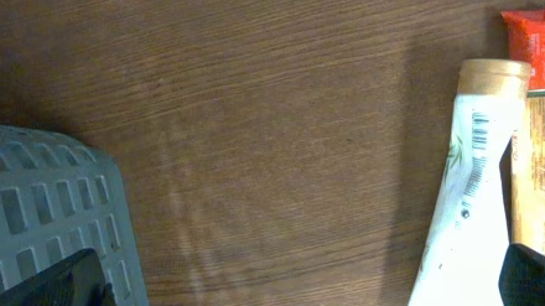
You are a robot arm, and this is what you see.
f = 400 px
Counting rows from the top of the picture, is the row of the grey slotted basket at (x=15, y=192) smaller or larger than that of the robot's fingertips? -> smaller
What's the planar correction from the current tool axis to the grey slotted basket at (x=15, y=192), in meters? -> 0.159 left / 0.057 down
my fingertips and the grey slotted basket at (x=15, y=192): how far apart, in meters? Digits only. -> 0.202
